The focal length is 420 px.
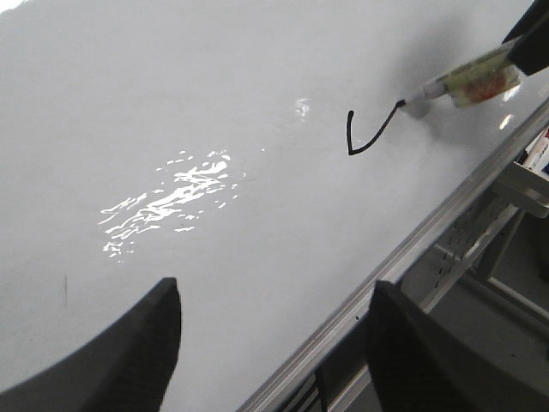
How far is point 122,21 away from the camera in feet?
0.815

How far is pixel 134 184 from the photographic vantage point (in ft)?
0.815

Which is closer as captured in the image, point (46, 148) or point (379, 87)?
point (46, 148)

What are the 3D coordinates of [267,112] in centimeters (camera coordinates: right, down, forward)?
(-0.5, -5.2, 28.7)

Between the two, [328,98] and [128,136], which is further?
[328,98]

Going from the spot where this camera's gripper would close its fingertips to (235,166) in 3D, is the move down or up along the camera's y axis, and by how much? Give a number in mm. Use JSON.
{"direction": "up", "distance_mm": 47}

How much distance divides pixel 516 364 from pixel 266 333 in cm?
102.6

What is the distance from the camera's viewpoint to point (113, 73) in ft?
0.805

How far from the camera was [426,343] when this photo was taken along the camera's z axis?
8.1 cm

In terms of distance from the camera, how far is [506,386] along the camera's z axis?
6.9 centimetres

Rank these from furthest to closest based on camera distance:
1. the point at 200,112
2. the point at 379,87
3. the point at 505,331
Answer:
the point at 505,331, the point at 379,87, the point at 200,112

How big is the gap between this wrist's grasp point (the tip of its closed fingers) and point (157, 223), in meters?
0.154

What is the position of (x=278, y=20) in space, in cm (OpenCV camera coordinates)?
(0.2, -11.6, 29.2)

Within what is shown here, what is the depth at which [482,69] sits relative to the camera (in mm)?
301

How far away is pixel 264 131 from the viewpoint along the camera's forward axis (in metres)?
0.286

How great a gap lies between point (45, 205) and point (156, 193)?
0.190 ft

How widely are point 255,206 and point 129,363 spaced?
0.684ft

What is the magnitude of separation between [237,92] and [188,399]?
0.193 metres

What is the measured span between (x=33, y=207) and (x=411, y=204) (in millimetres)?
265

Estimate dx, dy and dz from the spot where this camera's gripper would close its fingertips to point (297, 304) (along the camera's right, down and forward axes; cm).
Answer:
(1.6, 4.7, 17.6)

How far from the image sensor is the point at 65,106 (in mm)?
234

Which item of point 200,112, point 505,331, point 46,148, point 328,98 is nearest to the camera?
point 46,148

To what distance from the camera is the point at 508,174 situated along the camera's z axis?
578 mm

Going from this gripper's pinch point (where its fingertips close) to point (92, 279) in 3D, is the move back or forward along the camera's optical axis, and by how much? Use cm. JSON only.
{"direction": "forward", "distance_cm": 12.0}

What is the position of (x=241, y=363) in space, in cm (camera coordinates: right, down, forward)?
(-2.2, 11.2, 27.2)

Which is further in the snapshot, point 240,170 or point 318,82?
point 318,82

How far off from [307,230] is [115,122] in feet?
0.471
